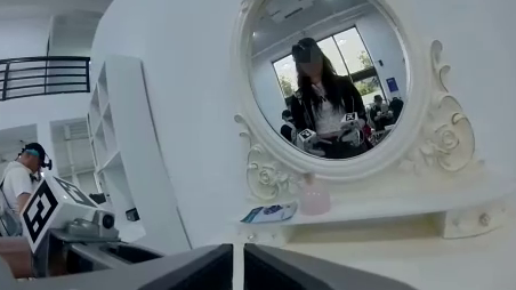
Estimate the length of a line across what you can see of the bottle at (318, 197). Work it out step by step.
Actual size ≈ 7.3 cm
Edge pixels: (299, 197), (329, 197)
Size in pixels = 329 − 299 = 30 px
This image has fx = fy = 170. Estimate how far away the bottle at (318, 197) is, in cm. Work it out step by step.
Depth = focal length × actual size / size in pixels = 170 × 7.3 / 30 = 41.4 cm
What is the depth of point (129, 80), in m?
0.961
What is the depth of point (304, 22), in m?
0.416
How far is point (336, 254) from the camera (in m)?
0.339
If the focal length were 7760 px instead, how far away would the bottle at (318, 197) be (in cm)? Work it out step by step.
Depth = focal length × actual size / size in pixels = 7760 × 7.3 / 30 = 1888.3 cm
